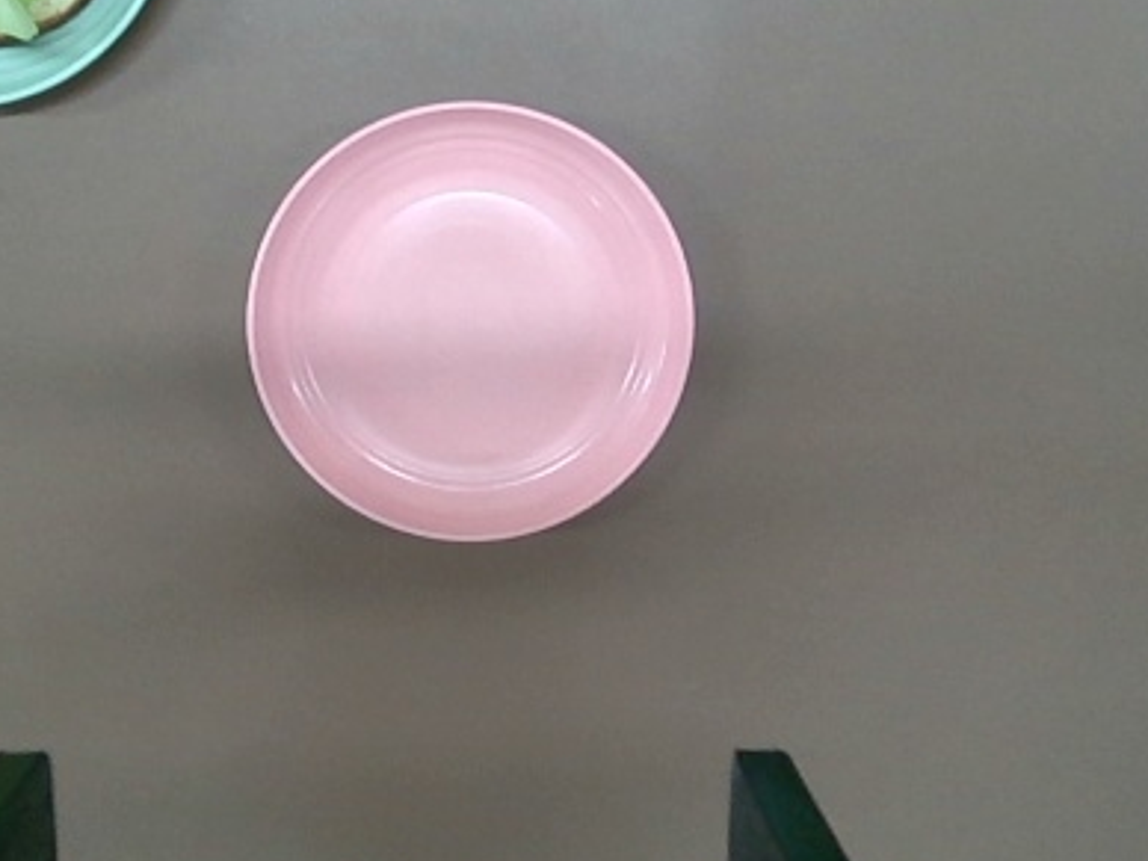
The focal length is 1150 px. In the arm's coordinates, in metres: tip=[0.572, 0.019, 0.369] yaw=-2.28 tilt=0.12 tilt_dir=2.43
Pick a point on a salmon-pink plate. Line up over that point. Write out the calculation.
Salmon-pink plate: at (471, 318)
Spot straight below the gripper: (446, 313)
Offset right in the picture: about 0.013 m
Offset up in the picture: about -0.002 m
Picture right, in the arm's axes = (cos(yaw), sin(yaw)) = (cos(-2.28), sin(-2.28)) = (-0.651, -0.759)
Picture up, in the arm's axes = (-sin(yaw), cos(yaw)) = (0.759, -0.651)
Move = offset right * picture right + offset up * picture up = 0.013 * (-0.651, -0.759) + (-0.002) * (0.759, -0.651) = (-0.010, -0.009) m
New position = tip + move = (0.572, 0.019) + (-0.010, -0.009) = (0.562, 0.010) m
Distance to move = sqrt((-0.010)^2 + (-0.009)^2) = 0.013 m
Lined up already (within 0.02 m)? 0.013 < 0.02, so yes
